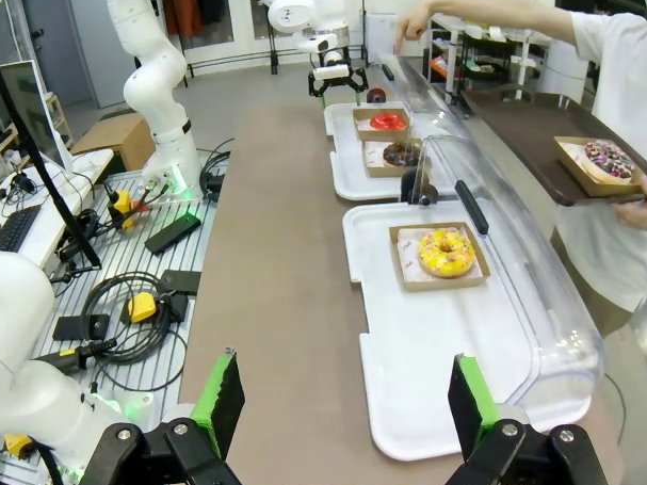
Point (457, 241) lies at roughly 24in from the camera.
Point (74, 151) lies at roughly 93in from the camera.
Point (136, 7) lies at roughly 28in from the camera.
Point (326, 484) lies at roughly 15in from the camera.
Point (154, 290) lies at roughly 32in from the camera.
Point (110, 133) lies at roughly 98in from the camera.
